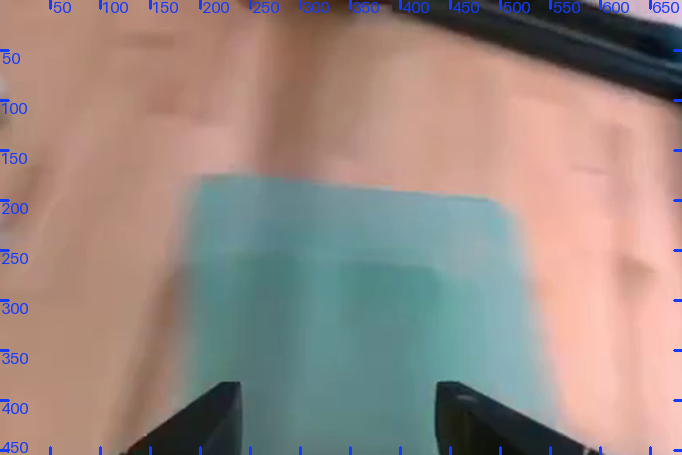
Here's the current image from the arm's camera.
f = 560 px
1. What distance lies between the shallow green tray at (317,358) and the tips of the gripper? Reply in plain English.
Distance from the fingertips to the shallow green tray at (317,358): 22.3 cm.
